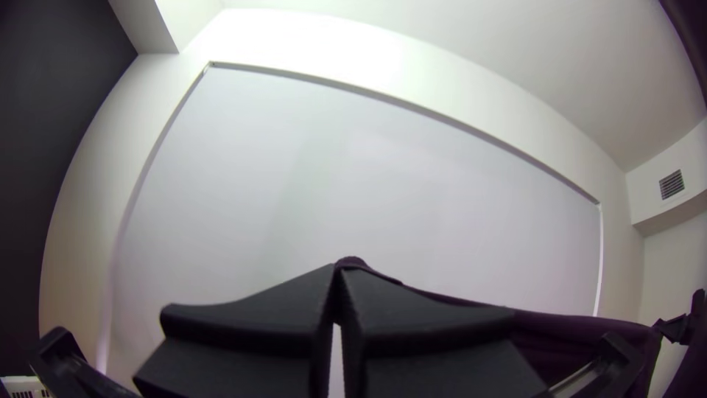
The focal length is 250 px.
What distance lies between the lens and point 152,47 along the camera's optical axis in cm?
84.9

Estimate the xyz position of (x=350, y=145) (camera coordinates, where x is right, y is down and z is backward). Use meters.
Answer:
(0.046, -0.174, -0.747)

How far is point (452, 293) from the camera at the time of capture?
0.631 metres

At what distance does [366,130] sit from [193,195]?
22.37 inches

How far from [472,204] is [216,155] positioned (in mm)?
809

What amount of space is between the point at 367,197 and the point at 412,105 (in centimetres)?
37.9

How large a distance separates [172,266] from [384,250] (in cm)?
60.7

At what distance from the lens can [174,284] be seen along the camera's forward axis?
0.599 meters

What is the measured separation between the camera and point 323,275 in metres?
0.085

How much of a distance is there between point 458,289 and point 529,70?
3.304 feet

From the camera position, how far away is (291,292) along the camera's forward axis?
0.218 ft

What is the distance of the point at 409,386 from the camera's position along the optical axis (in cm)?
3.2

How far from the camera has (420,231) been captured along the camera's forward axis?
2.229 feet

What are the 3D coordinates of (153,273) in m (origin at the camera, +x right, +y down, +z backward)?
(-0.548, 0.210, -0.601)

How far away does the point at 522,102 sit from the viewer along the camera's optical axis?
2.798 ft

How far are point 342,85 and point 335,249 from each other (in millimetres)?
550

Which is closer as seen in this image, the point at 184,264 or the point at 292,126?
the point at 184,264

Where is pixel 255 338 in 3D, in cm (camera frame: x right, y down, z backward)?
(-1.4, 2.4, -3.9)

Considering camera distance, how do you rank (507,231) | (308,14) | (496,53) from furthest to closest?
1. (308,14)
2. (496,53)
3. (507,231)

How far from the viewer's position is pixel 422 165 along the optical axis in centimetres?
73.9

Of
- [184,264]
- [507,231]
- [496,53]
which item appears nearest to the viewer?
[184,264]

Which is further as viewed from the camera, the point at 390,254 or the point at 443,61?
the point at 443,61

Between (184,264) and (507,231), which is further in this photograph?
(507,231)
